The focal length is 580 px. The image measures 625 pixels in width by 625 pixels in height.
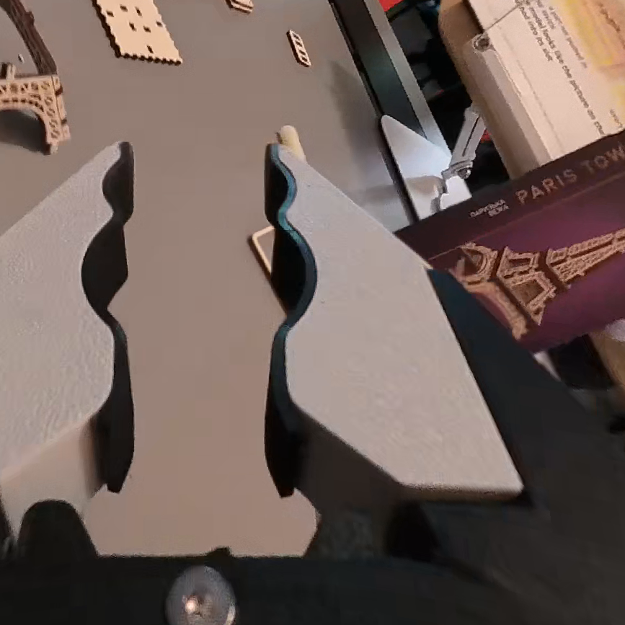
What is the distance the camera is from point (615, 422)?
264.9cm

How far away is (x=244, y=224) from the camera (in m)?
0.277

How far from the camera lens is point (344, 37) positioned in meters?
0.524

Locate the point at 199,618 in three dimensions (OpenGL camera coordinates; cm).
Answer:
(-1.2, -2.7, -5.9)

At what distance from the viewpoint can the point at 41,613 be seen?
2.02 inches

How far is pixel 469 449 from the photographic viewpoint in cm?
7.5

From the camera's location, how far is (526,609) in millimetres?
64

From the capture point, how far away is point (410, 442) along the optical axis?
2.94 inches

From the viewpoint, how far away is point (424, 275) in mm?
98

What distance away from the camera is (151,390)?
0.648 ft
